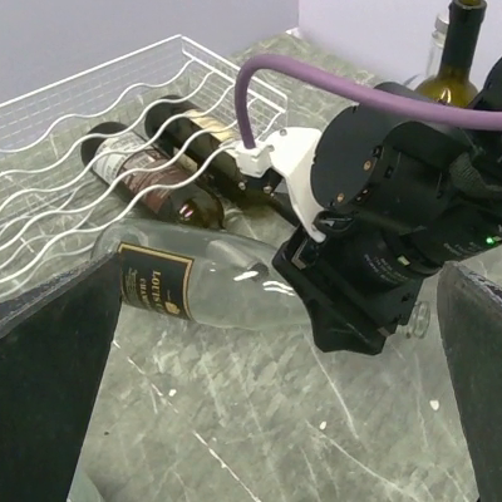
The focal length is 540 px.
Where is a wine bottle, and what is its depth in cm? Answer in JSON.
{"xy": [201, 276], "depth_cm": 43.6}
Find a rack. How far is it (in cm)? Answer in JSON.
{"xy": [4, 210], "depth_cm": 66.4}
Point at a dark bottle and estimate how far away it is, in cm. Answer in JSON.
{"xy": [186, 206], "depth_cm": 58.7}
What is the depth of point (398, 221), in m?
0.28
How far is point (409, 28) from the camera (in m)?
0.88
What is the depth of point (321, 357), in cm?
53.6
